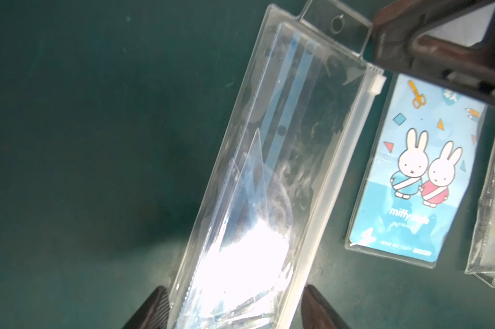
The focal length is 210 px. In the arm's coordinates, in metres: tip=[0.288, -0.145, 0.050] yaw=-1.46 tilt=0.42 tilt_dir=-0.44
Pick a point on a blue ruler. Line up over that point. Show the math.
Blue ruler: at (291, 96)
Going straight down, the gripper lands at: (217, 256)
Error right in the picture ≈ 0.048 m
Error up in the picture ≈ 0.095 m
Picture right, in the arm's axes = (cos(yaw), sin(yaw)) = (cos(-1.46), sin(-1.46)) = (0.111, -0.994)
Picture up, in the arm's axes = (-sin(yaw), cos(yaw)) = (0.994, 0.111)
Move = error right × picture right + error up × picture up = 0.048 × (0.111, -0.994) + 0.095 × (0.994, 0.111) = (0.100, -0.037) m
New position = tip + move = (0.288, -0.145) + (0.100, -0.037) = (0.388, -0.182) m
Distance to move = √(0.100² + (-0.037)²) = 0.107 m
Lined up already (within 0.02 m)? 0.107 ≥ 0.02, so no
